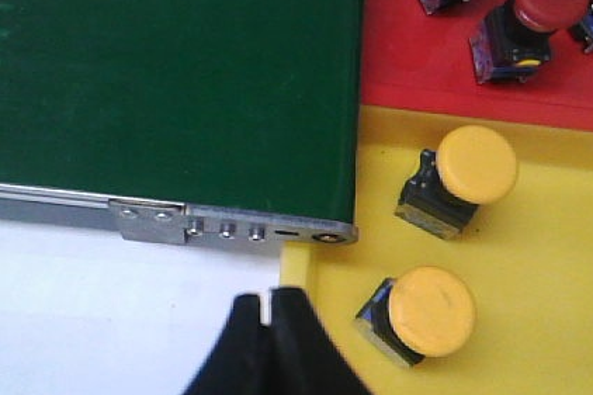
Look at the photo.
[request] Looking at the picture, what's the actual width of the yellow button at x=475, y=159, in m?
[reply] 0.037 m.
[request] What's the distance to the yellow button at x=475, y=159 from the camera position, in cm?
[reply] 32.0 cm.
